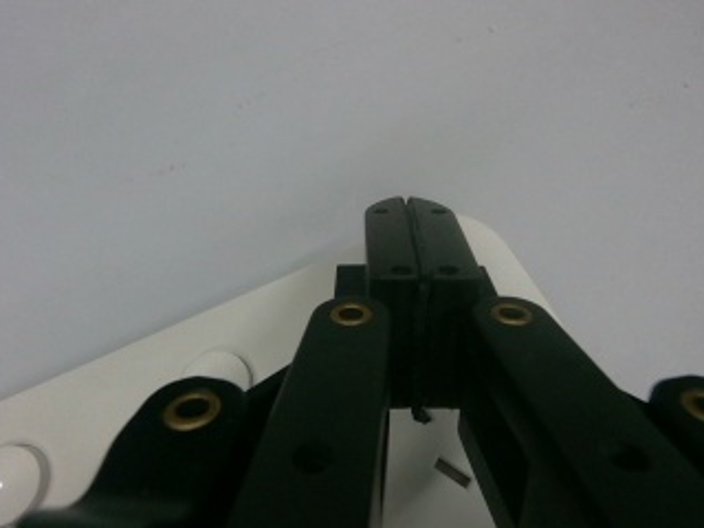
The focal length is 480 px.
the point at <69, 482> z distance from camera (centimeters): 9.4
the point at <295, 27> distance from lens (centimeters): 18.9
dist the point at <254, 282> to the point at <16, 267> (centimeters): 7.2
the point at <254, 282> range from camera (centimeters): 14.4
